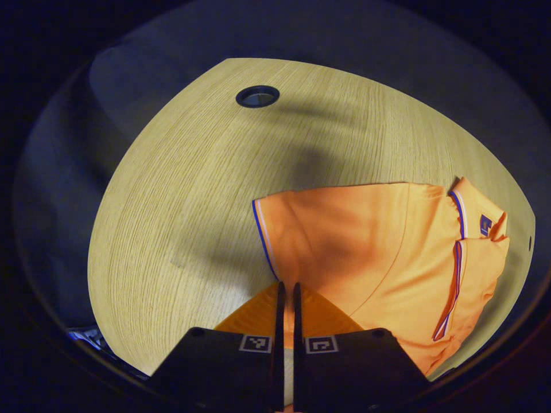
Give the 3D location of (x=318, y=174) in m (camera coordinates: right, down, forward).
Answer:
(0.043, -0.037, 0.178)

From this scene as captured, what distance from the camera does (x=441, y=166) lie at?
17.7 cm

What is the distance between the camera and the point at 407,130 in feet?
0.62

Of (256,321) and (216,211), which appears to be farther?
(216,211)

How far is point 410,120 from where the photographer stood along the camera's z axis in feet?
0.64

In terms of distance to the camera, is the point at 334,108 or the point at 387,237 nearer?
the point at 387,237

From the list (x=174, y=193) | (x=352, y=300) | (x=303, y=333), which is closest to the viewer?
(x=303, y=333)

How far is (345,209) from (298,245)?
0.06 metres

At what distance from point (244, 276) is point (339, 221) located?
106 millimetres

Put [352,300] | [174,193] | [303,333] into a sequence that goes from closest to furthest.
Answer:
[303,333] → [352,300] → [174,193]

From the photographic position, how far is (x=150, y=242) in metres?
0.16

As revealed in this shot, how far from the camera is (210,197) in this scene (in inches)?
6.86

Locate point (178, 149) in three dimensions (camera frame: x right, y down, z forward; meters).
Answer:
(-0.120, -0.078, 0.193)

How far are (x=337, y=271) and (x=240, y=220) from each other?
0.10 m

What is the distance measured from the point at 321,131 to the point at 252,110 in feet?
0.31

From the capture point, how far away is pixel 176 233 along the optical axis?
0.545 feet

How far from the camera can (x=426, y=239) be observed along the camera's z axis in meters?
0.15

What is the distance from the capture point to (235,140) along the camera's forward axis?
0.19 meters

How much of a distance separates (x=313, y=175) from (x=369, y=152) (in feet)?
0.26

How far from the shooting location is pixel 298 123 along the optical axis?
0.635 feet

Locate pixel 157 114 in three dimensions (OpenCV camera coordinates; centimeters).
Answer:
(-19.7, -17.1, 21.8)

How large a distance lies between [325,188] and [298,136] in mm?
73

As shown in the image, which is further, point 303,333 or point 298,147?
point 298,147
